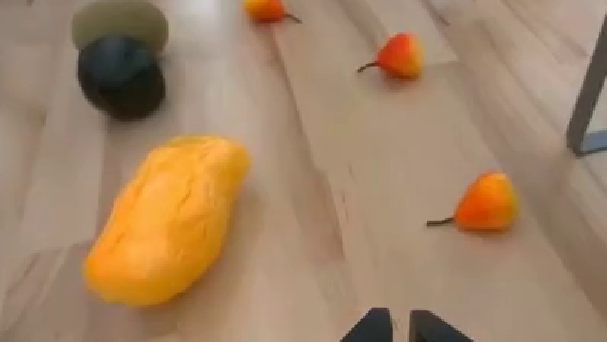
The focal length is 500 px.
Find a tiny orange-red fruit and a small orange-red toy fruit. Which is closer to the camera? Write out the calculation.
Tiny orange-red fruit: pixel (263, 2), depth: about 42.7 cm
Small orange-red toy fruit: pixel (401, 54), depth: about 36.1 cm
Comparison: 36.1 < 42.7
Answer: small orange-red toy fruit
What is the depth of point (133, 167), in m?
0.332
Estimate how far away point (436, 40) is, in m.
0.410
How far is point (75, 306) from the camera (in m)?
0.264
